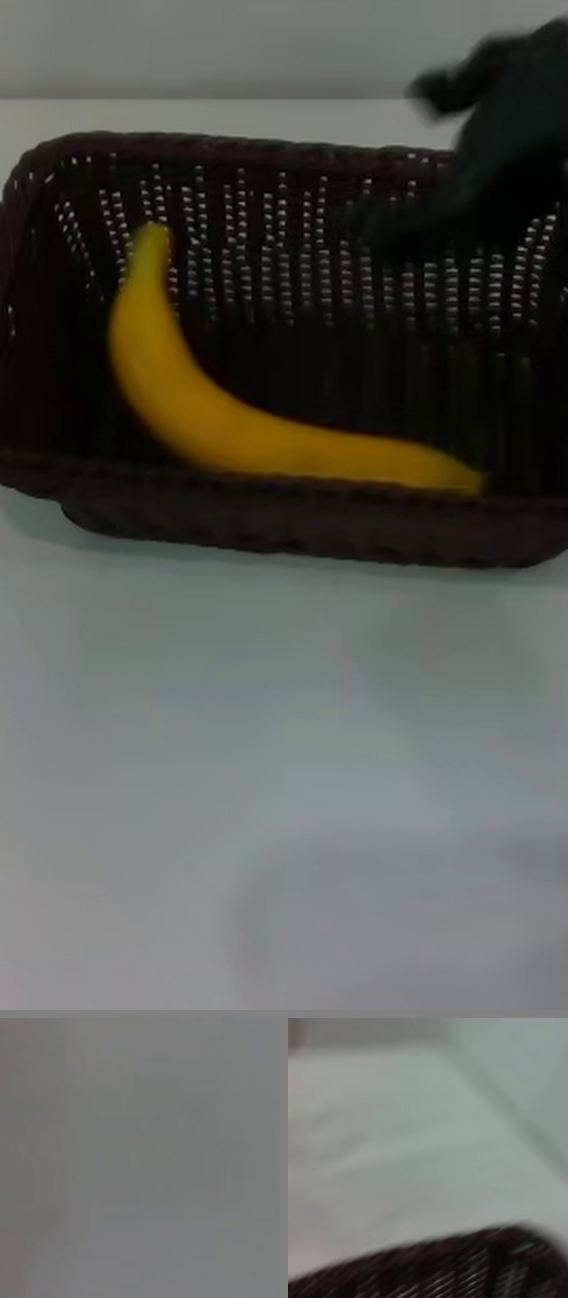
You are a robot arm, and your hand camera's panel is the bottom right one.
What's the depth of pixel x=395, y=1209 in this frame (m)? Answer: 0.659 m.
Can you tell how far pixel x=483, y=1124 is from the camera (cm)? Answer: 83.1 cm.
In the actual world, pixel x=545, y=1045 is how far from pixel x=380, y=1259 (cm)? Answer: 43.5 cm.
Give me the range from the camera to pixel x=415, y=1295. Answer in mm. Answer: 491 mm.
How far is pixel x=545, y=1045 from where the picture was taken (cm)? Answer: 76.5 cm.
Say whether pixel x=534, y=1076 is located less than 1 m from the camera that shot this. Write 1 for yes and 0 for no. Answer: 1
